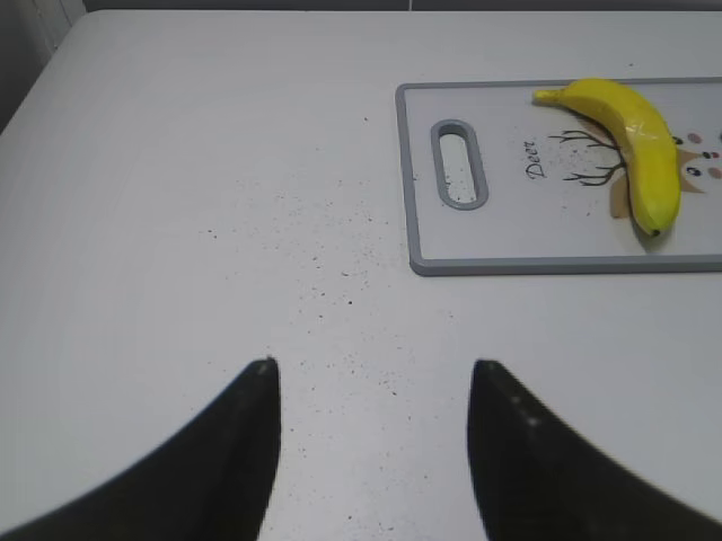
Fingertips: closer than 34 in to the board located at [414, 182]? Yes
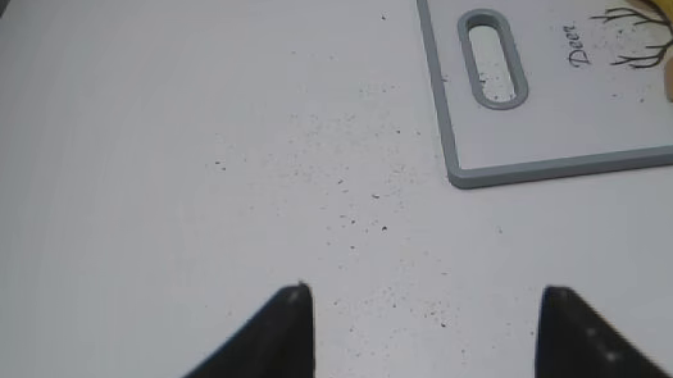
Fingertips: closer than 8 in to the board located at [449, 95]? No
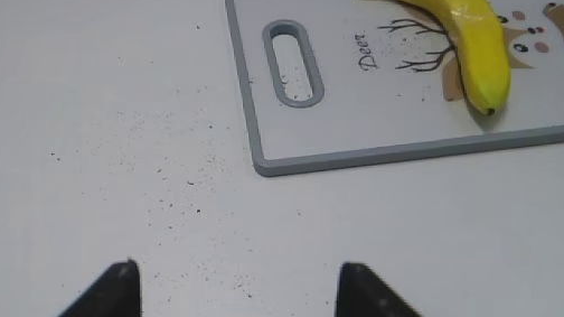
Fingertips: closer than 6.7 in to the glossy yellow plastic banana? No
